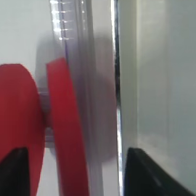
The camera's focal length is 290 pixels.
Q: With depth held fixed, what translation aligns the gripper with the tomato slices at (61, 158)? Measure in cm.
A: Left: 0.6 cm, up: 1.3 cm
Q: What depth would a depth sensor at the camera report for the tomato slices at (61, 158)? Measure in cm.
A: 9.8 cm
